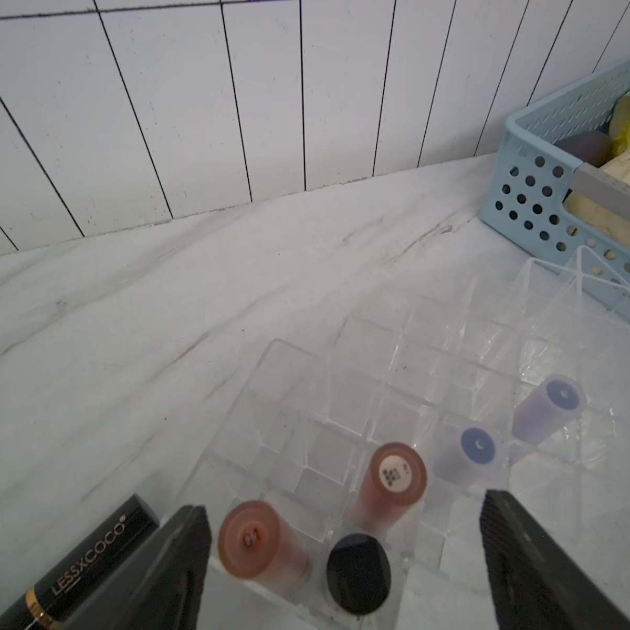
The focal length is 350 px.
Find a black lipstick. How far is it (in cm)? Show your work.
Location: (357, 573)
Endpoints: (326, 583), (390, 567)
Span in pixels = √((390 - 326)² + (583 - 567)²) = 66 px
Physical span ≈ 1.9 cm
Distance from the camera = focal length · physical span / span in pixels = 350 · 1.9 / 66 = 10.1 cm
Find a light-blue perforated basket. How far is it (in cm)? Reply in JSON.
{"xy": [527, 201], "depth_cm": 27.7}
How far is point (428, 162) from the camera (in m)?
0.405
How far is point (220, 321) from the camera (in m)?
0.249
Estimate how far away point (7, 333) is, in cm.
23.9
